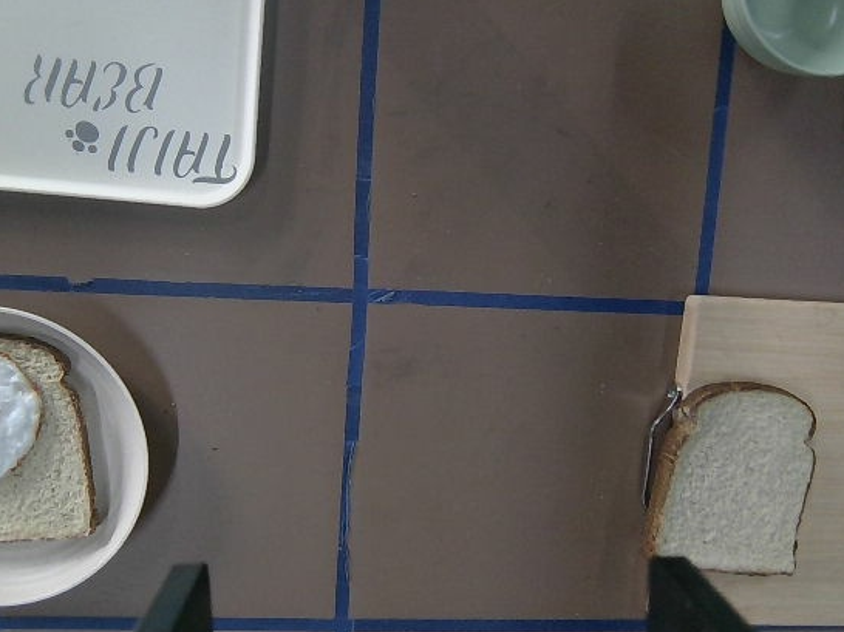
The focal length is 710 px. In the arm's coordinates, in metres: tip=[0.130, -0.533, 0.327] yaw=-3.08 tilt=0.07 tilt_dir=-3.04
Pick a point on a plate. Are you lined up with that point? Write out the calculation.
Plate: pixel (22, 572)
Where the gripper would land: (359, 359)
Gap right in the image: about -0.228 m
Gap up in the image: about -0.138 m
Image right, in the arm's axes = (cos(yaw), sin(yaw)) = (cos(-3.08), sin(-3.08)) = (-0.998, -0.062)
Image up, in the arm's axes = (-sin(yaw), cos(yaw)) = (0.062, -0.998)
Move = gap right * image right + gap up * image up = -0.228 * (-0.998, -0.062) + (-0.138) * (0.062, -0.998) = (0.219, 0.152) m
Goal = tip + move = (0.130, -0.533) + (0.219, 0.152) = (0.349, -0.381) m
Length of the move = sqrt(0.219^2 + 0.152^2) = 0.267 m
Lined up (within 0.02 m)? 0.267 >= 0.02, so no
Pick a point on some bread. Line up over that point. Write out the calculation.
Bread: pixel (736, 456)
Where the gripper would land: (359, 359)
Gap right in the image: about 0.256 m
Gap up in the image: about -0.069 m
Image right, in the arm's axes = (cos(yaw), sin(yaw)) = (cos(-3.08), sin(-3.08)) = (-0.998, -0.062)
Image up, in the arm's axes = (-sin(yaw), cos(yaw)) = (0.062, -0.998)
Move = gap right * image right + gap up * image up = 0.256 * (-0.998, -0.062) + (-0.069) * (0.062, -0.998) = (-0.260, 0.053) m
Goal = tip + move = (0.130, -0.533) + (-0.260, 0.053) = (-0.130, -0.480) m
Length of the move = sqrt((-0.260)^2 + 0.053^2) = 0.265 m
Lined up before the move (within 0.02 m)? 0.265 >= 0.02, so no
